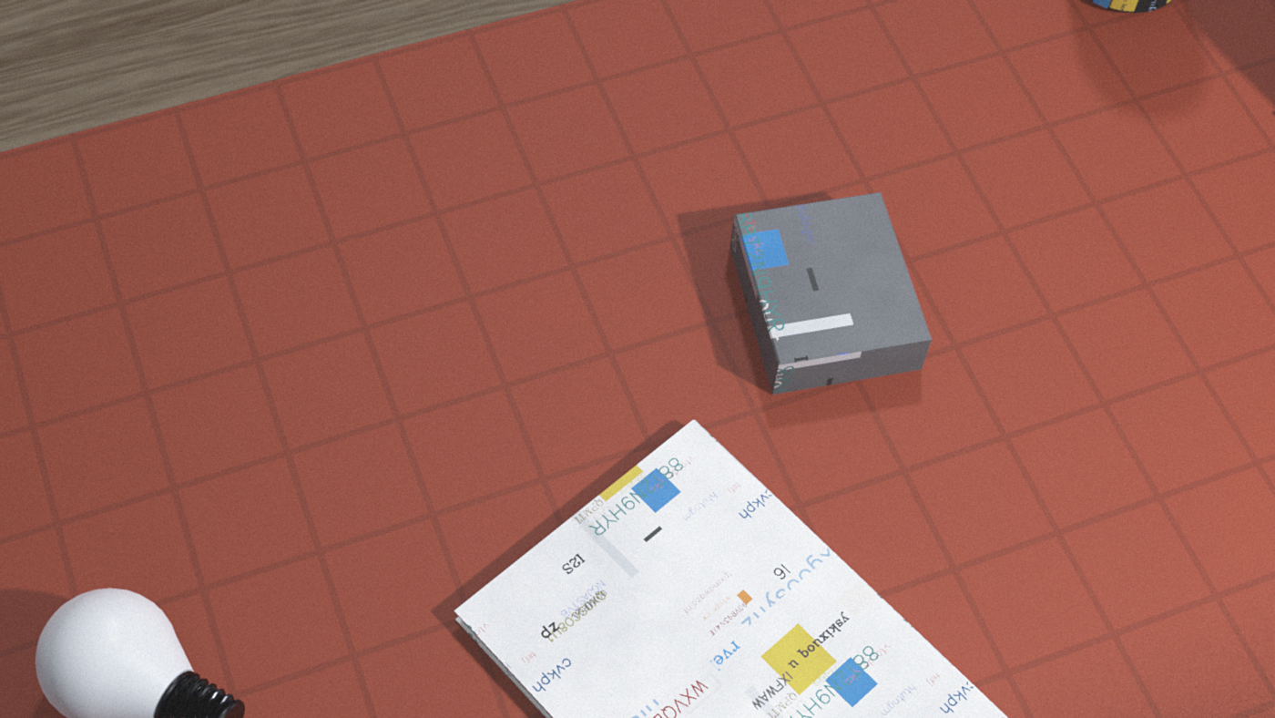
Say the depth of the bulb located at <122, 662>. I'd say 71.4 cm.
Say the depth of the box located at <828, 292>. I'd say 84.2 cm.
Say the depth of the surface at <926, 348>. I'd say 83.8 cm.
Say the depth of the surface at <1184, 297>. I'd say 88.2 cm.
Say the depth of the surface at <635, 641>. I'd say 77.0 cm.
Say the depth of the surface at <953, 380>. I'd say 85.3 cm.
What distance is the surface at <919, 275> from the camera at? Approximately 88.3 cm.
